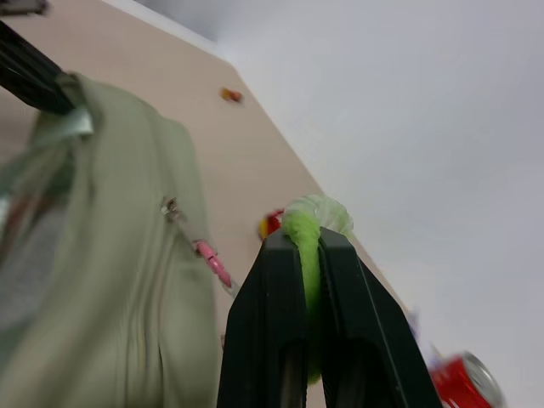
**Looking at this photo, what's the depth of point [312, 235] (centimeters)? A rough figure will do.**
about 8 centimeters

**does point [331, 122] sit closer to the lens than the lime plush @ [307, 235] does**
no

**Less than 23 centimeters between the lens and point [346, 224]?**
yes

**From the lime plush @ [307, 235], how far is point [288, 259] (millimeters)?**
about 12 millimeters

